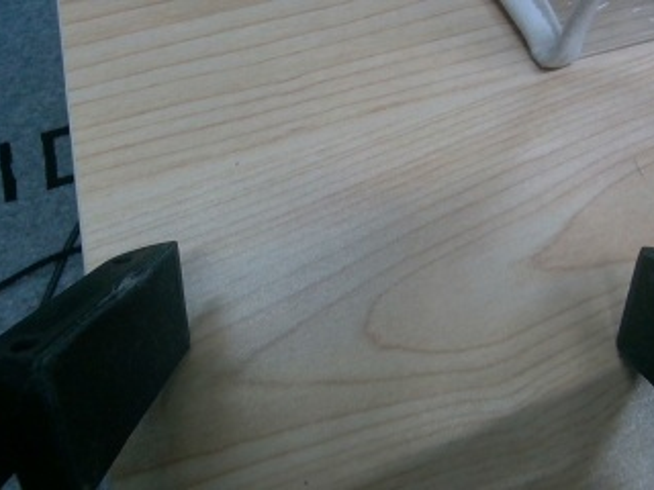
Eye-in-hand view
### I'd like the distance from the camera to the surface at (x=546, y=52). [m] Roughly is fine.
Roughly 0.13 metres.

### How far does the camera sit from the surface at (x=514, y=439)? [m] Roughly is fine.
Roughly 0.09 metres.

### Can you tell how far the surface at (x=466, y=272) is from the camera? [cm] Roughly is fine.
Roughly 10 centimetres.

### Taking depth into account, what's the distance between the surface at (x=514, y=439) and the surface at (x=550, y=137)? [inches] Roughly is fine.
Roughly 3 inches.

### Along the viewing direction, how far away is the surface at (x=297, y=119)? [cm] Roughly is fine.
Roughly 13 centimetres.

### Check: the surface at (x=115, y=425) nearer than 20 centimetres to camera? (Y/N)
Y.

